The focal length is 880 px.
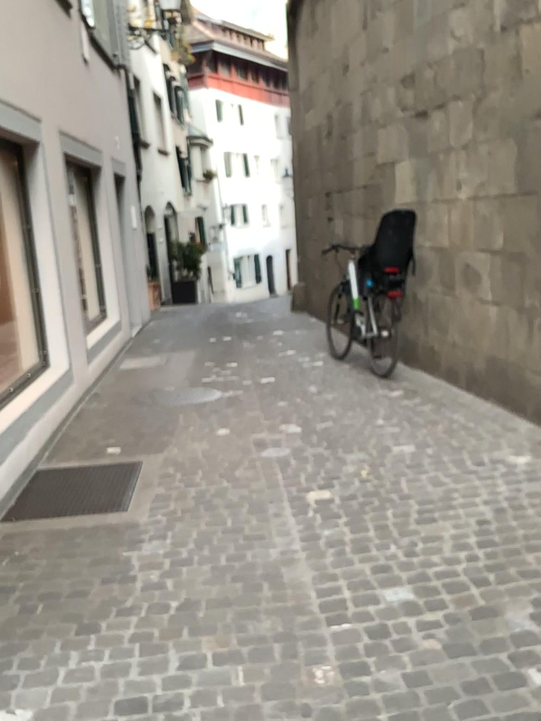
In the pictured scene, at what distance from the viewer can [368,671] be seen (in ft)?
9.07

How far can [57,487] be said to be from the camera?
4905mm

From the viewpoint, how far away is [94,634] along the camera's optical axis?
10.3 ft

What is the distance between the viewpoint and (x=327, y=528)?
4000 millimetres

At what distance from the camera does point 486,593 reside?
10.4ft

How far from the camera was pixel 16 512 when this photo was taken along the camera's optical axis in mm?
4572

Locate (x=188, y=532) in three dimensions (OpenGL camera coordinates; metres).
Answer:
(-0.38, -0.80, -4.10)

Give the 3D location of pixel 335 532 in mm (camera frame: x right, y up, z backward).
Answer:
(291, -772, -3939)

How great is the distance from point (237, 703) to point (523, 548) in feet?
4.68

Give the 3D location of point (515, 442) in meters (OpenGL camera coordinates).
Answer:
(1.35, -0.46, -4.87)

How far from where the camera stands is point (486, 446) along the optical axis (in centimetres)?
487

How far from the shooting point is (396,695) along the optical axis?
262 cm

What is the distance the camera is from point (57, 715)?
2630 millimetres
